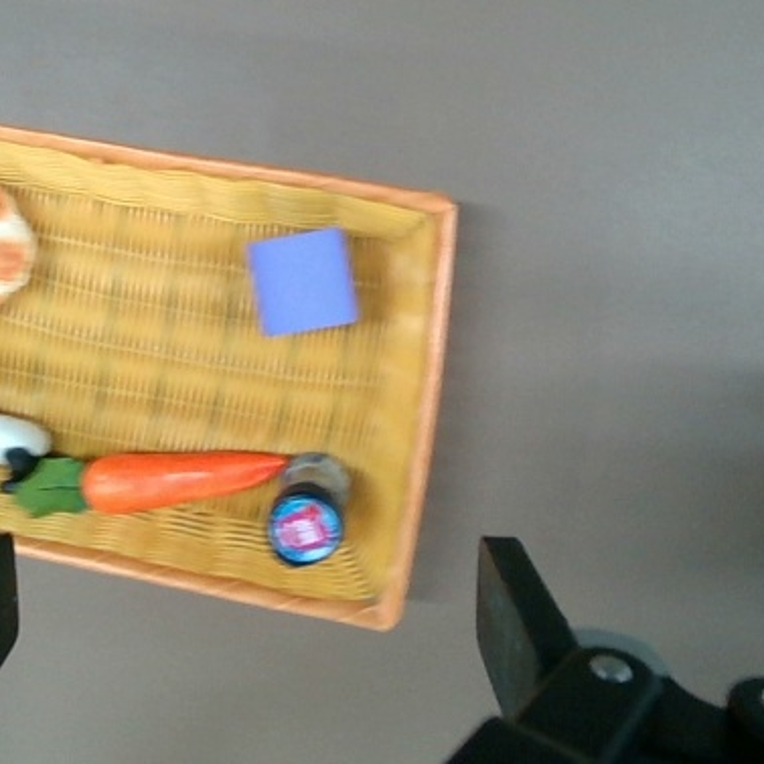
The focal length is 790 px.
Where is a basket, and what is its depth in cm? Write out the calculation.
Location: (130, 347)
Opposite edges: (99, 570), (164, 154)
Span in pixels = sqrt((164 - 99)^2 + (570 - 154)^2) = 421 px
Physical span: about 28.0 cm
Distance from the camera = focal length * physical span / span in pixels = 790 * 28.0 / 421 = 52.5 cm
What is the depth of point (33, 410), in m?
0.584
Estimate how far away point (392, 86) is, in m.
0.544
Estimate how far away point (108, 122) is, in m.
0.563
